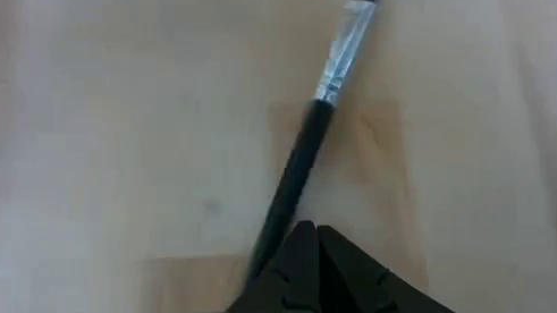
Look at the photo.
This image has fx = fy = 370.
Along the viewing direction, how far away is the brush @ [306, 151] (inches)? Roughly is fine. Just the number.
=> 5
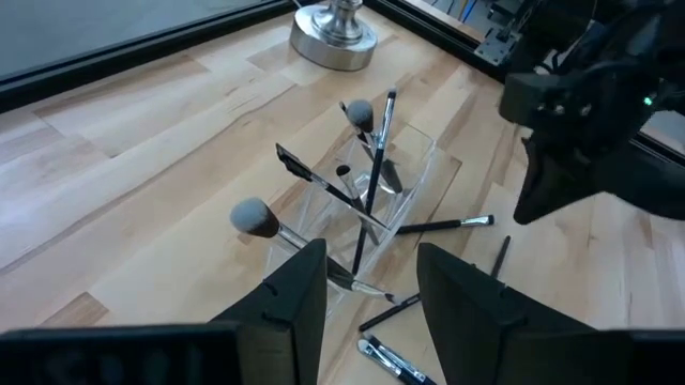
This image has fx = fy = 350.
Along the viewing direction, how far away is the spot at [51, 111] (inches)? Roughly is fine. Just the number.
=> 12
